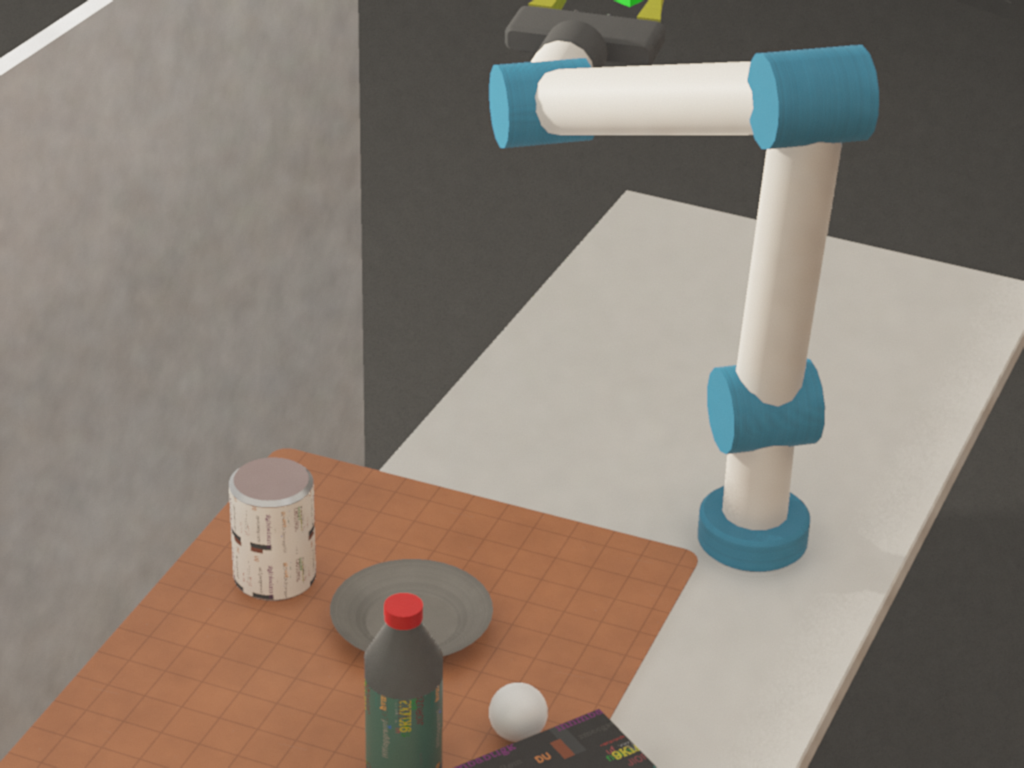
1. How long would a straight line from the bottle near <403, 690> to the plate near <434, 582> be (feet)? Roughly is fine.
Roughly 1 foot.
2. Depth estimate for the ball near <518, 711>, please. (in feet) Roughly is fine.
Roughly 6 feet from the viewpoint.
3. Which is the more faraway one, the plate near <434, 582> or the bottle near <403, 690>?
The plate is more distant.
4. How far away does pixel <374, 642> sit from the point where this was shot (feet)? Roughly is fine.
Maybe 6 feet.
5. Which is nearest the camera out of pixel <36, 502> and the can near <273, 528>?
Closer: the can near <273, 528>
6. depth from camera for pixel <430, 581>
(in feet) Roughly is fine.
7 feet.
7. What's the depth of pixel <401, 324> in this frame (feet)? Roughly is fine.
The depth is 12 feet.
